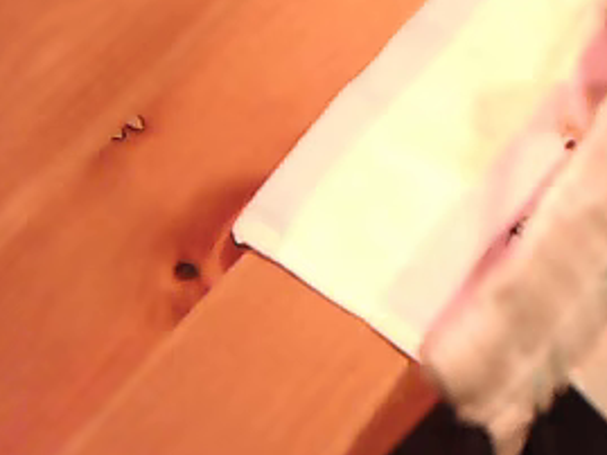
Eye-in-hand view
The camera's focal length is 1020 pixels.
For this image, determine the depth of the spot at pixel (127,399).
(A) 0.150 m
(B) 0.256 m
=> B
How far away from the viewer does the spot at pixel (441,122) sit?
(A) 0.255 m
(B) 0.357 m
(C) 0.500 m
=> A
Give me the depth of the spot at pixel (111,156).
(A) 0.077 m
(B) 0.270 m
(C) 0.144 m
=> B
